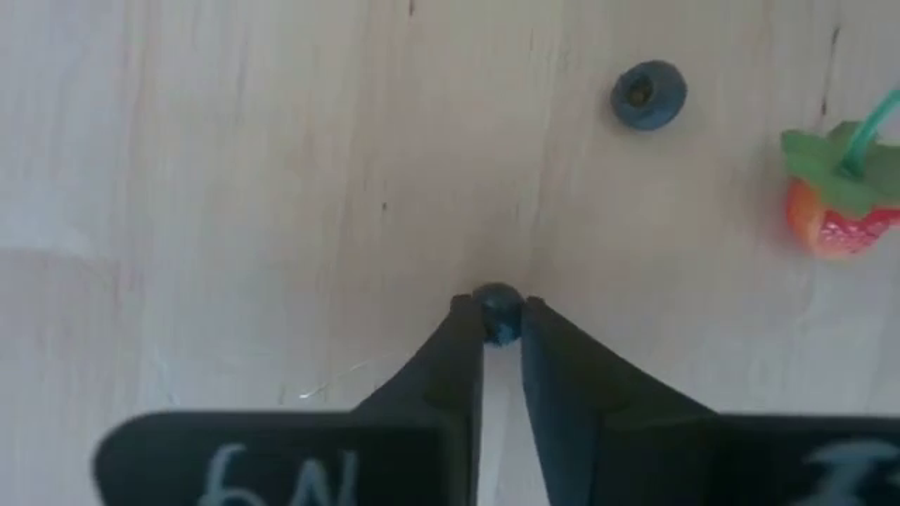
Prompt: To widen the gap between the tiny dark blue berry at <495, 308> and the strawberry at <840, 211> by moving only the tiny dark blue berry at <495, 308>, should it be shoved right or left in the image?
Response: left

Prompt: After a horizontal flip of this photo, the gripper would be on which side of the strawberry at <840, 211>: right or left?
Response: right

